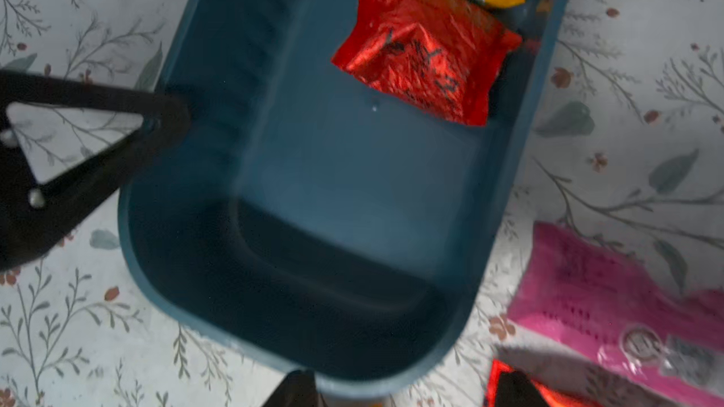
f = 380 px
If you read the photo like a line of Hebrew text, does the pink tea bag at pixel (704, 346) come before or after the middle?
before
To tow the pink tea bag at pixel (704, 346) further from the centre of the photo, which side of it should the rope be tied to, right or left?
right
